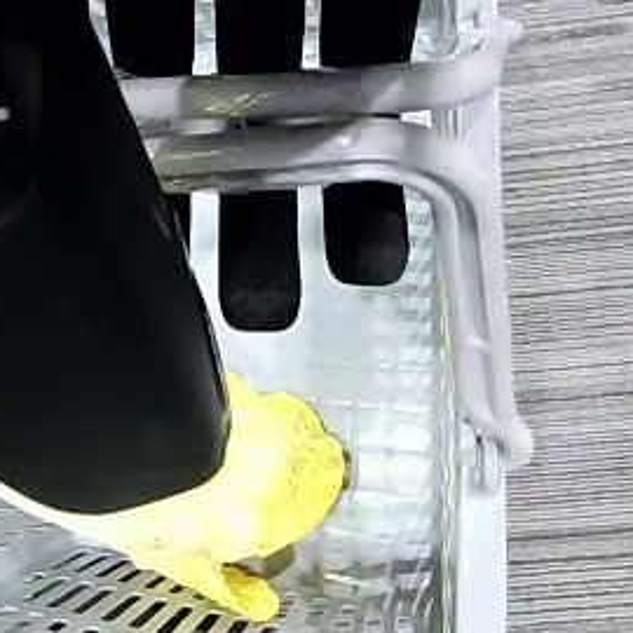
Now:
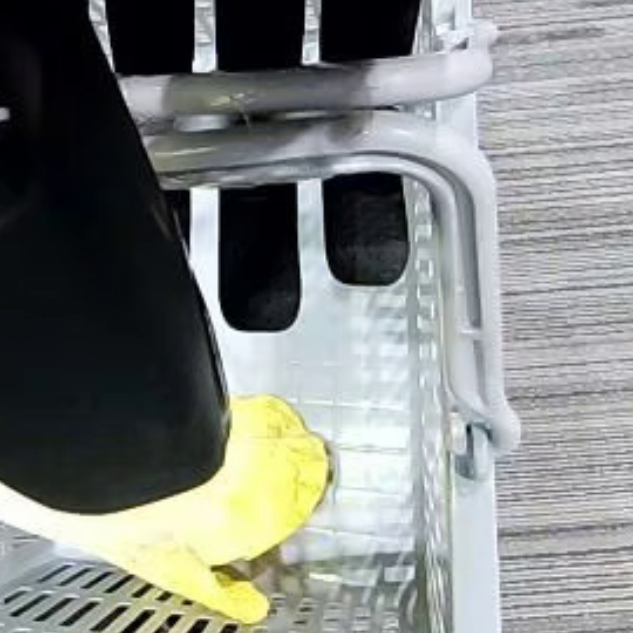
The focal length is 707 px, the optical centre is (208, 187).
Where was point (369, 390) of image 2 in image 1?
[389, 392]
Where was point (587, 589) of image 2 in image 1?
[617, 593]
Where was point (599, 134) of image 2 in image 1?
[623, 132]
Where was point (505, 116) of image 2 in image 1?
[527, 115]
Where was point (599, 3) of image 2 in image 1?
out of view
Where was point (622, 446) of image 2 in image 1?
out of view
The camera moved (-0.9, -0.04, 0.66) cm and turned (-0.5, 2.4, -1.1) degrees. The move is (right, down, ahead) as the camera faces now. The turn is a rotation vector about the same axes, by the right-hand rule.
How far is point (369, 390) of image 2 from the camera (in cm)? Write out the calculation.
Match in image 1: (389, 392)
Lens distortion: small
With the camera's turn undone = (389, 392) rotated by (0.5, -2.4, 1.1) degrees = (354, 387)
Disparity in x = 354 - 369 = -15 px
Pixels from centre = 354 - 208 = 146 px
Depth = (focal length * move right - pixels from centre * move ahead) / disparity = (707 * (-0.9) - 146 * 0.66) / (-15) = (-636.3 - 96.36) / (-15) = -732.66 / (-15) = 48.8 cm
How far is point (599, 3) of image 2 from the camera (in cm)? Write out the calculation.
Match in image 1: out of view, so can't triangulate
Depth by eye ~ 72.9 cm
